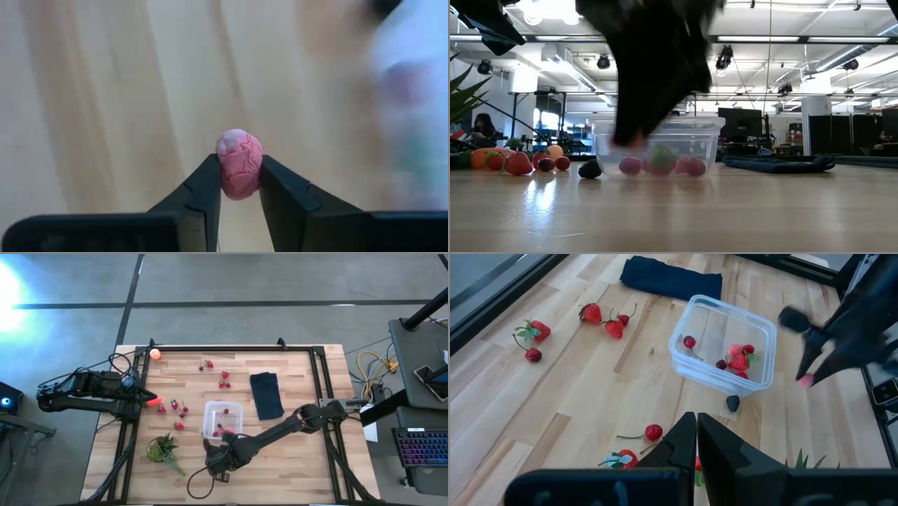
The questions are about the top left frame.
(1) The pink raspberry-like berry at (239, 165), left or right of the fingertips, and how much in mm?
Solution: left 4
